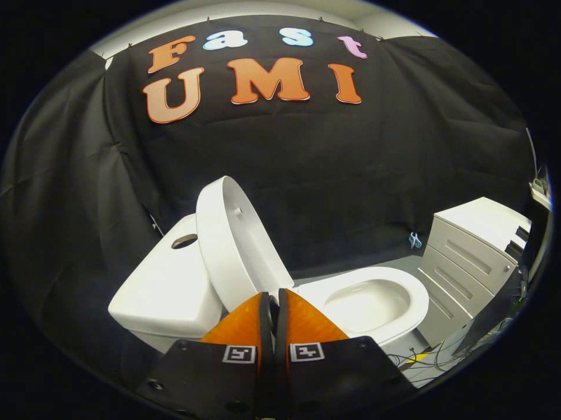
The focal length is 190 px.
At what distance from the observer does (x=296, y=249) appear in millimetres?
1111

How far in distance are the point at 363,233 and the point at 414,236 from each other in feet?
1.44

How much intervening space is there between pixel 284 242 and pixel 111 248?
3.066 feet

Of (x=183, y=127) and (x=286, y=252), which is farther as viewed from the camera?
(x=286, y=252)

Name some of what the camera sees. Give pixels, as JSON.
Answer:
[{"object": "white drawer cabinet", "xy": [470, 256]}, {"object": "white tank", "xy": [166, 285]}, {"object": "seat ring", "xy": [391, 291]}]

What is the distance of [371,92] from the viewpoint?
83.6cm

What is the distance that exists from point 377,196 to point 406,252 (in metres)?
0.58

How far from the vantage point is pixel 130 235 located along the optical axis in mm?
726

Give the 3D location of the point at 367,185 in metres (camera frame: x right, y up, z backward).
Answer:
(0.490, 0.164, -0.997)

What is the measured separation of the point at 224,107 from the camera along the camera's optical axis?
2.429 ft

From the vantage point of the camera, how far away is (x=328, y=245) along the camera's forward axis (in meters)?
1.12

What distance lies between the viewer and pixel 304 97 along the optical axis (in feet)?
2.52

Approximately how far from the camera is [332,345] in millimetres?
65

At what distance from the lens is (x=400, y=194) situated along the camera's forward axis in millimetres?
1037

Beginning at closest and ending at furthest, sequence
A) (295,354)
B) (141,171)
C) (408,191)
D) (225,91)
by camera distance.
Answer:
(295,354), (225,91), (141,171), (408,191)

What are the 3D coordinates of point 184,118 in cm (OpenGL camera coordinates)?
(-45.2, 51.5, -73.7)

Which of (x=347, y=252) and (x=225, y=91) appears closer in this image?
(x=225, y=91)

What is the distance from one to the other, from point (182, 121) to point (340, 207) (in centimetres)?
97.9
